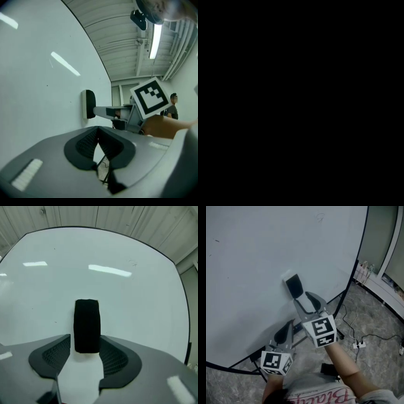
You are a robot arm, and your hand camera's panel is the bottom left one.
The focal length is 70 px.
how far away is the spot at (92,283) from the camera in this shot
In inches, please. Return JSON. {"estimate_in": 7.4}
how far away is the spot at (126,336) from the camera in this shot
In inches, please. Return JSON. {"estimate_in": 6.8}
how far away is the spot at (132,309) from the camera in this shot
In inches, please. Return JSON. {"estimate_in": 7.6}
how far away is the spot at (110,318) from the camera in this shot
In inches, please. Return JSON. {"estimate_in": 6.9}
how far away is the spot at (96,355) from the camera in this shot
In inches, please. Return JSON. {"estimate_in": 5.8}
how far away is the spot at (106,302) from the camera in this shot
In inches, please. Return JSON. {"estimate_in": 7.2}
